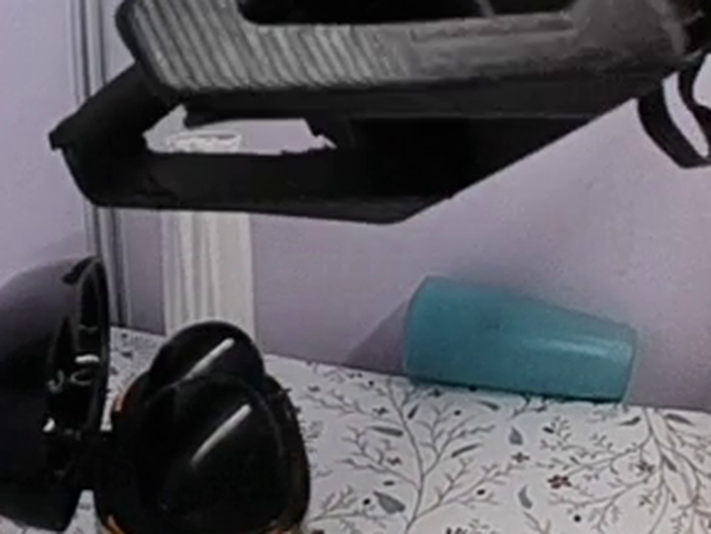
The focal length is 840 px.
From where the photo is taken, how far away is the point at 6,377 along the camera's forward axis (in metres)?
0.077

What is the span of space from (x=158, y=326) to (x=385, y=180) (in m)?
0.835

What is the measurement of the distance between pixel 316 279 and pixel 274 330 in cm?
7.9

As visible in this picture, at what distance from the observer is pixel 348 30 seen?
0.338ft

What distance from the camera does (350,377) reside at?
815 millimetres

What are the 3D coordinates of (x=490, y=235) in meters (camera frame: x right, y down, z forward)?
(0.131, -0.029, 0.808)

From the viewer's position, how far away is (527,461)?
0.664 m

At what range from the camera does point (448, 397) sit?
77.7cm

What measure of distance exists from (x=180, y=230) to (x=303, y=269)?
0.194 metres

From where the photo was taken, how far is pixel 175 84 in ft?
0.323

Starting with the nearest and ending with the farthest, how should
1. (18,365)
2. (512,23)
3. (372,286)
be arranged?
1. (18,365)
2. (512,23)
3. (372,286)

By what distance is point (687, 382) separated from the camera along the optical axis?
2.577 ft

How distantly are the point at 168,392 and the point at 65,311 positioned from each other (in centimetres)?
1.6

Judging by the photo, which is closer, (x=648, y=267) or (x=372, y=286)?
(x=648, y=267)

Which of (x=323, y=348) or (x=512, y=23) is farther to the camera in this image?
(x=323, y=348)

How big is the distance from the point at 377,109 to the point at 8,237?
2.591 ft

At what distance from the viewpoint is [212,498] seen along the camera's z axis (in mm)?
75

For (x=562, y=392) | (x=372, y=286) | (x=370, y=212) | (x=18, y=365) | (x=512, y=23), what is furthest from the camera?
(x=372, y=286)

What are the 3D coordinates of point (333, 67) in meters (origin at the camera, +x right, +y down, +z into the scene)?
(-0.003, -0.025, 0.103)

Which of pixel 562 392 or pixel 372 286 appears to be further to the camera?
pixel 372 286

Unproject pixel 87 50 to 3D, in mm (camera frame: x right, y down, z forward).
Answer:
(-299, -242, 884)

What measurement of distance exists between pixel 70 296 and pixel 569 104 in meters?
0.074

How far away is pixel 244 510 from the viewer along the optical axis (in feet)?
0.248
